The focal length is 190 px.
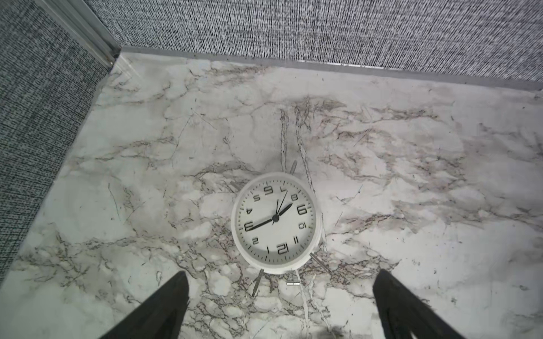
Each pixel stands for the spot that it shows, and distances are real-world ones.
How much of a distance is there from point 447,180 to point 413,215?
0.072 m

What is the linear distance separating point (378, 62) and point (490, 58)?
6.70 inches

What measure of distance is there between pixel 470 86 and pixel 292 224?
1.200ft

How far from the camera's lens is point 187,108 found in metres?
0.323

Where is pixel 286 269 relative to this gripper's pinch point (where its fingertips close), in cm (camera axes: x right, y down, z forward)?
(0.8, 4.6, 11.1)

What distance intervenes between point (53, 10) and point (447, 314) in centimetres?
71.4

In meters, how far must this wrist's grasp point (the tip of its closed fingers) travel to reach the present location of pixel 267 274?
0.164

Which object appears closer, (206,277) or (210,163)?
(206,277)

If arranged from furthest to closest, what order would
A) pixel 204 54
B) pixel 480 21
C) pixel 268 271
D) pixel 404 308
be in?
pixel 204 54 → pixel 480 21 → pixel 268 271 → pixel 404 308

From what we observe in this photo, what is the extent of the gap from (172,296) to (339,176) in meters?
0.240

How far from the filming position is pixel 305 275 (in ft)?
0.788

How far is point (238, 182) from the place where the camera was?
280 millimetres

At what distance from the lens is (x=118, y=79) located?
0.347 metres

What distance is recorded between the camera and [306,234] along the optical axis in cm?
21.3

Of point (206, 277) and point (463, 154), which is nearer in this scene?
point (206, 277)

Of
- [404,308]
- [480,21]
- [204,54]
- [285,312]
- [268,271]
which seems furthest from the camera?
[204,54]

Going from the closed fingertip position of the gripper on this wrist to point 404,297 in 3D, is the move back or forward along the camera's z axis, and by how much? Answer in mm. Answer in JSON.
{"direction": "back", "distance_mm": 21}

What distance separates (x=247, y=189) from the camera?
22.4 centimetres

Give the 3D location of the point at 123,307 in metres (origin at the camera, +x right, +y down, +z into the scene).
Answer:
(-0.197, 0.157, 0.238)

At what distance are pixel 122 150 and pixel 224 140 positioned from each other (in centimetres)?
16.6

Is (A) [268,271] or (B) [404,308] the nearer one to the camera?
(B) [404,308]

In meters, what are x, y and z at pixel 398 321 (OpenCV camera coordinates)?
(0.046, 0.053, 0.073)

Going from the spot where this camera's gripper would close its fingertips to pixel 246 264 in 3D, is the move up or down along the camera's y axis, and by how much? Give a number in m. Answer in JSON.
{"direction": "down", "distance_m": 0.059}

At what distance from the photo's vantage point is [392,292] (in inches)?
3.02

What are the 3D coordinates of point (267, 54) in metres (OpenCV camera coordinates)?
(-0.022, -0.216, 0.366)

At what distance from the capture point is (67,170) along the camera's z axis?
298 mm

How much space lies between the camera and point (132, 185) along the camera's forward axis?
11.25 inches
